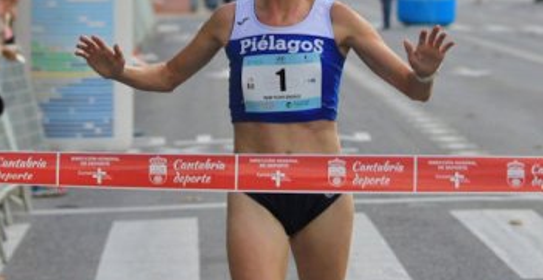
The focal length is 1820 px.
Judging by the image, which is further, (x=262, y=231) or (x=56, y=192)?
(x=56, y=192)

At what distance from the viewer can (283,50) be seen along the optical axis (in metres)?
5.81

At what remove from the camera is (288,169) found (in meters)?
5.96

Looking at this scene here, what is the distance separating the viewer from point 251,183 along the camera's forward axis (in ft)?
20.1

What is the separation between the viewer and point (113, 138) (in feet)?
58.8

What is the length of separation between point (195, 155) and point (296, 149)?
2.51 meters

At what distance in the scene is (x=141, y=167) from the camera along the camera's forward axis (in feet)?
28.2

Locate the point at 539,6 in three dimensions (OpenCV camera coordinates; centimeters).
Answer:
(1135, -564, 7743)

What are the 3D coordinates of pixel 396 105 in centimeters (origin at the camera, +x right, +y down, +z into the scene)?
(162, -44, 2354)

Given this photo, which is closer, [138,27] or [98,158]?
[98,158]

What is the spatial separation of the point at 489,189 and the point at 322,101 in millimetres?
2938

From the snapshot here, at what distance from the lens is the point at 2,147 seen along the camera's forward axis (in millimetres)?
13723

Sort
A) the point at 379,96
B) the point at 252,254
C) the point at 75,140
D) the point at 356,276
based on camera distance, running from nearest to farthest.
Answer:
the point at 252,254, the point at 356,276, the point at 75,140, the point at 379,96

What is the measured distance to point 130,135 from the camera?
18.2 m

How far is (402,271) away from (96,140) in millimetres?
7779

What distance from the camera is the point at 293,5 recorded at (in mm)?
5842

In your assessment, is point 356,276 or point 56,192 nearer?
point 356,276

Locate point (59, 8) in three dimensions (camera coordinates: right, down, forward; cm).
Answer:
(-207, -128, 1775)

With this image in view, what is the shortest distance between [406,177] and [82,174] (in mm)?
1562

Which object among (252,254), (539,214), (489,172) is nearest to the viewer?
(252,254)

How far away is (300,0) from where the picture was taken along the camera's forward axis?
585cm

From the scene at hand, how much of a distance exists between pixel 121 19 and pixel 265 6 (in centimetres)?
1224

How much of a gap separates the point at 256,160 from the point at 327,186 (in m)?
0.32
